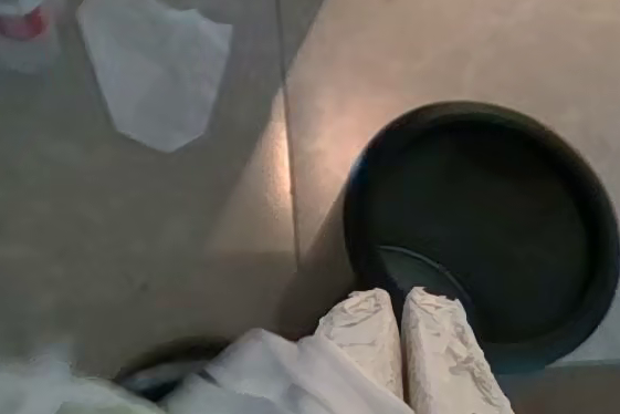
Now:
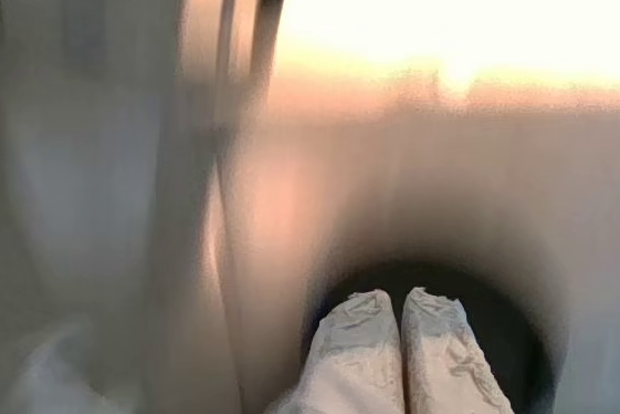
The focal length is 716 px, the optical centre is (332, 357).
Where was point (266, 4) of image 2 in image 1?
out of view
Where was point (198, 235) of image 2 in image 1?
[265, 125]
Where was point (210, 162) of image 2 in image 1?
[283, 54]
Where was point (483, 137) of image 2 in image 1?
[569, 54]
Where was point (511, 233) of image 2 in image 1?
[589, 152]
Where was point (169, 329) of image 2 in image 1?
[228, 215]
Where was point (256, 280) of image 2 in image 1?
[320, 176]
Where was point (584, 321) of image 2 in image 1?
out of view
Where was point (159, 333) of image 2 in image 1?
[218, 218]
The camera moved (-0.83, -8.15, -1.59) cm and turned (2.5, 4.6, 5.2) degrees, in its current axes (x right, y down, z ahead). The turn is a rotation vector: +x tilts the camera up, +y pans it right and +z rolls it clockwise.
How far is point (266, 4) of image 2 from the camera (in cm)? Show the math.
In image 1: out of view, so can't triangulate
Depth by eye ≈ 92.4 cm
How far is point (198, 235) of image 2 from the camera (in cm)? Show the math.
In image 1: (265, 125)
Lens distortion: small
Corrected for the turn = (265, 125) rotated by (-2.5, -4.6, -5.2) degrees = (188, 166)
Disparity in y = 166 - 235 = -69 px
Pixels from centre = 166 - 357 = -191 px
Depth = (focal length · move down - pixels from centre · move ahead) / disparity = (716 · (-8.15) - (-191) · (-1.59)) / (-69) = (-5835.4 - 303.69) / (-69) = -6139.09 / (-69) = 89.0 cm
